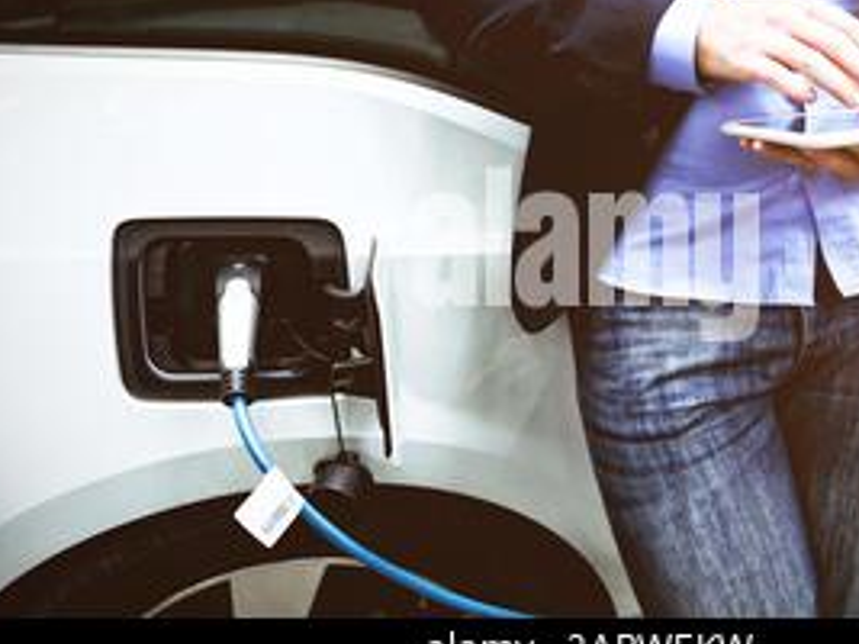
- camera to the white tablet distance pls
Report lengths in metres.
- roughly 1.30 meters
- I'd like the distance from the camera to the electric car charging port. Report lengths in metres.
- roughly 1.41 meters
- Need depth of the tablet screen from the camera. Report lengths in metres.
- roughly 1.30 meters
- Find the real distance, not the image one, between the tablet screen @ 841,120 and the white charging nozzle @ 236,326. Report lengths in metres.
- roughly 0.55 meters
- Depth of the white charging nozzle from the viewer, in metres?
- roughly 1.37 meters
